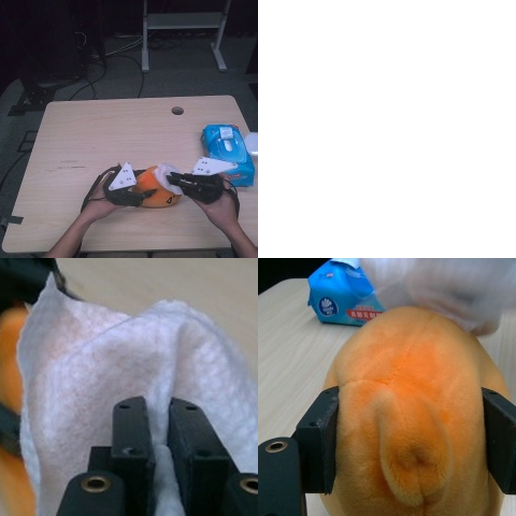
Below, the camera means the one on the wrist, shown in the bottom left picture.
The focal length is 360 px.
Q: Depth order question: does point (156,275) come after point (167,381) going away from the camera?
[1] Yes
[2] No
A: 1
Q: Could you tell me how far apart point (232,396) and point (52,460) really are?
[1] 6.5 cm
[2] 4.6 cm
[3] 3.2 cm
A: 1
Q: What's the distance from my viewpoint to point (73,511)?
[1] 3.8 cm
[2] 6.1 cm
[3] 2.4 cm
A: 2
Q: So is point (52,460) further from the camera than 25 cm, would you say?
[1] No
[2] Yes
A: 1
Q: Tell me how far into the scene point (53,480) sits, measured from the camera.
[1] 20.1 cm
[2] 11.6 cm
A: 2
